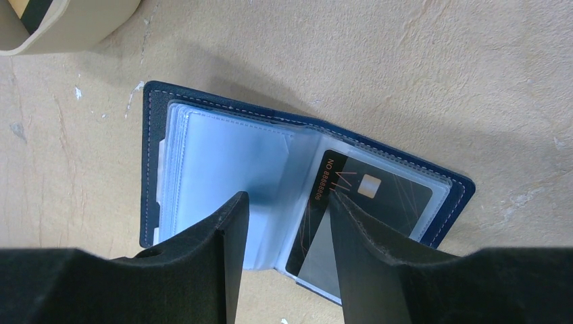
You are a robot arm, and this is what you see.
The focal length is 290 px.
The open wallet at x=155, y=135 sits 0.141 meters from the camera.
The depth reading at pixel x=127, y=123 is 0.188 meters.
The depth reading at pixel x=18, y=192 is 0.263 meters.
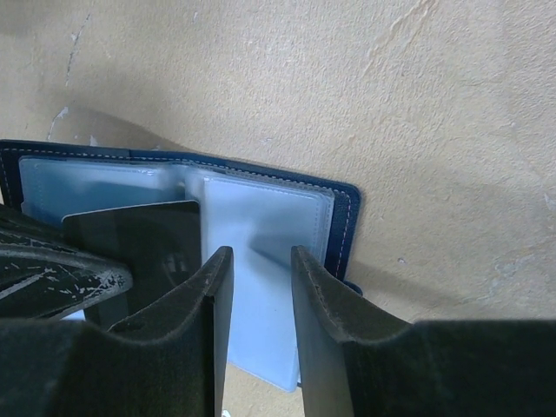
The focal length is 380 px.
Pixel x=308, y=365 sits 0.094 meters from the camera.
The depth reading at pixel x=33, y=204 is 0.158 meters.
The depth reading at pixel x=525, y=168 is 0.126 meters.
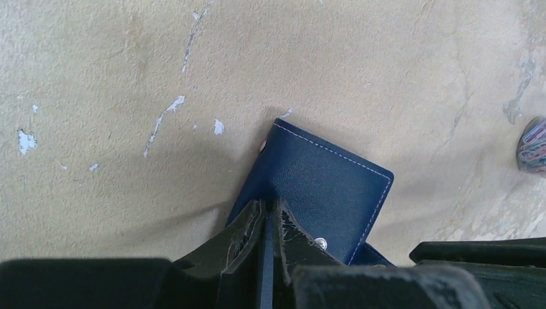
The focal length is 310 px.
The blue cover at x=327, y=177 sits 0.158 meters from the camera.
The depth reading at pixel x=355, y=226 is 0.170 meters.
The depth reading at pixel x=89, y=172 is 0.124 meters.
